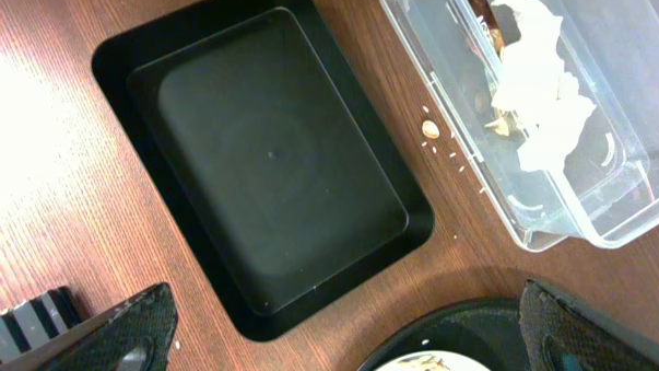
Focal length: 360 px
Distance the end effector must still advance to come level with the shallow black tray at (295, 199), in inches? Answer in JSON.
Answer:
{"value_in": 8.4}
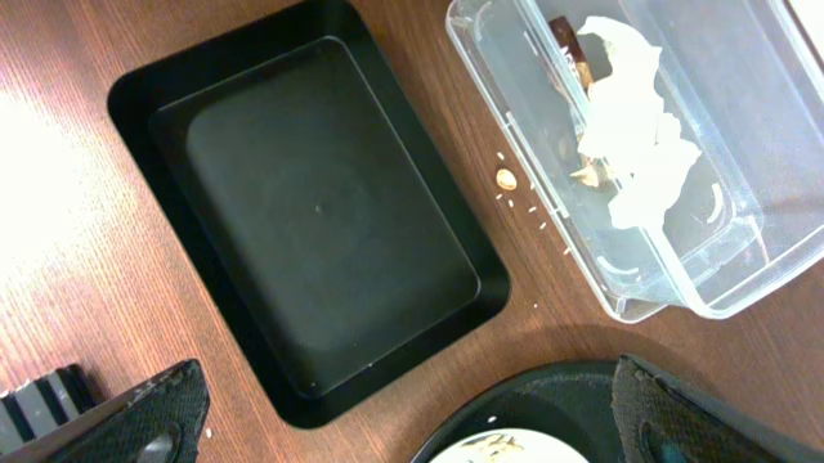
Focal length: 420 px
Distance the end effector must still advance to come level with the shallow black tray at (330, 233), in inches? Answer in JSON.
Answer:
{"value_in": 8.8}
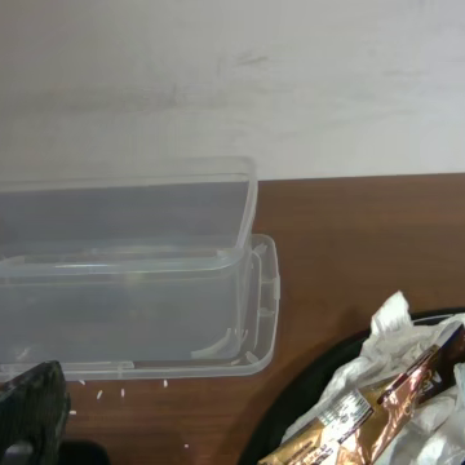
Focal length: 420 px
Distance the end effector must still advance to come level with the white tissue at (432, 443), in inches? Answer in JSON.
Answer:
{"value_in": 3.6}
